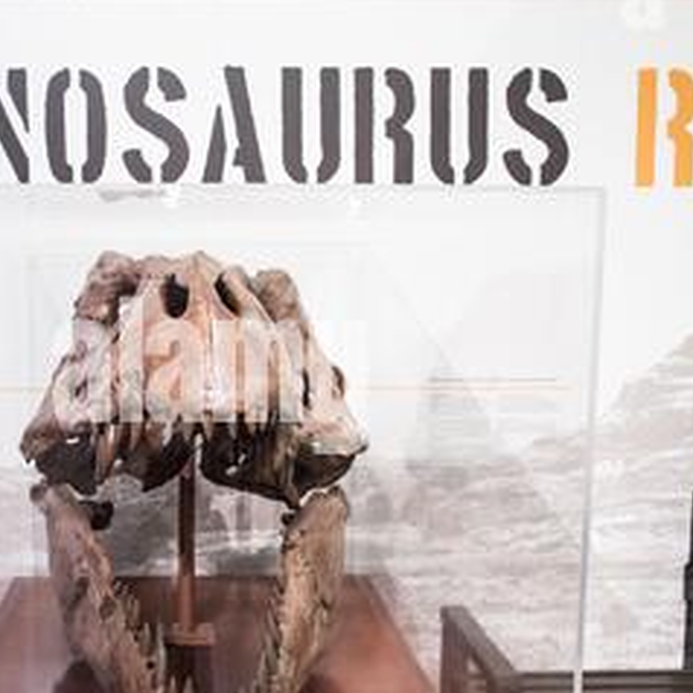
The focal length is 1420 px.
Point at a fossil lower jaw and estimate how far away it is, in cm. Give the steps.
Location: (144, 650)
Edges: (65, 624), (313, 659)
Size in pixels = √((313 - 65)² + (659 - 624)²) = 250 px
True size ≈ 46.3 cm
Distance from the camera = focal length × true size / size in pixels = 1420 × 46.3 / 250 = 263.0 cm
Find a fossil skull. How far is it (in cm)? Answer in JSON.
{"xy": [243, 435], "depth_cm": 273.9}
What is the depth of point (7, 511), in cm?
323.9
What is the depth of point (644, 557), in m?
3.51
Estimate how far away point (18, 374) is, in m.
3.10
